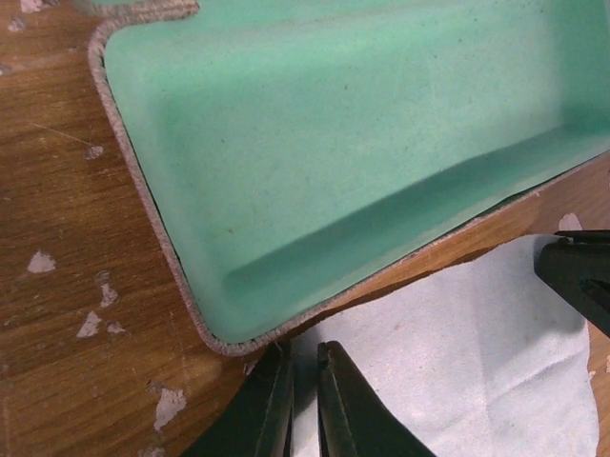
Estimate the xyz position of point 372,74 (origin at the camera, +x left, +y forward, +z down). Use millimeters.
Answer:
(-19, 103, -44)

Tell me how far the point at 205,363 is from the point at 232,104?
6.2 cm

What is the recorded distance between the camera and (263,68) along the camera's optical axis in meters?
0.089

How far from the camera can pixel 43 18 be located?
0.236 ft

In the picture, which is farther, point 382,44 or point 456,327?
point 456,327

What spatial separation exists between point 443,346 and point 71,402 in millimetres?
105

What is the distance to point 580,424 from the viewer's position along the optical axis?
6.26 inches

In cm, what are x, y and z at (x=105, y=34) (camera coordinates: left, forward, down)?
(3.3, 6.1, -3.3)

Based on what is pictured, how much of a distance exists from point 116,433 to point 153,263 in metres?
0.038

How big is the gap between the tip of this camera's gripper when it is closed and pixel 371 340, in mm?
24

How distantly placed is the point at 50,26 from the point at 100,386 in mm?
74

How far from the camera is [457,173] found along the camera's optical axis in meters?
0.118

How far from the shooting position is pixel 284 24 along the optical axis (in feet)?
0.300

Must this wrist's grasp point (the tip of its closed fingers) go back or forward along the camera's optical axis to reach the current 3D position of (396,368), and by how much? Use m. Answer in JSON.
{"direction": "forward", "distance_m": 0.020}

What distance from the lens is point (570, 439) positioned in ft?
0.512

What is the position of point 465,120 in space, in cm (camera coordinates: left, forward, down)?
(-5.2, 11.9, -3.6)

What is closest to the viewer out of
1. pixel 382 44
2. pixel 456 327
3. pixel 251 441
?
pixel 251 441

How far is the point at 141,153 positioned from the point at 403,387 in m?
0.100

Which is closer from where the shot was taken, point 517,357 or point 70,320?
point 70,320

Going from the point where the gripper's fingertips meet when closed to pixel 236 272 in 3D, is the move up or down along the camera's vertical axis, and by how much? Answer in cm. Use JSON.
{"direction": "up", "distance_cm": 2.5}

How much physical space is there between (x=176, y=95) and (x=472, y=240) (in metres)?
0.101

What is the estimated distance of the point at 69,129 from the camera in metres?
0.075

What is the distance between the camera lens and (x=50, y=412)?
0.249 ft

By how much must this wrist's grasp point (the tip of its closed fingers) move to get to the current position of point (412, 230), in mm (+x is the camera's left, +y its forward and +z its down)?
(-28, 3, -35)

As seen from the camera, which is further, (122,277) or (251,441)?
(122,277)

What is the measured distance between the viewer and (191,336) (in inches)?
3.44

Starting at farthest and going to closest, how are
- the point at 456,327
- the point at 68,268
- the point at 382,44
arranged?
the point at 456,327 → the point at 382,44 → the point at 68,268
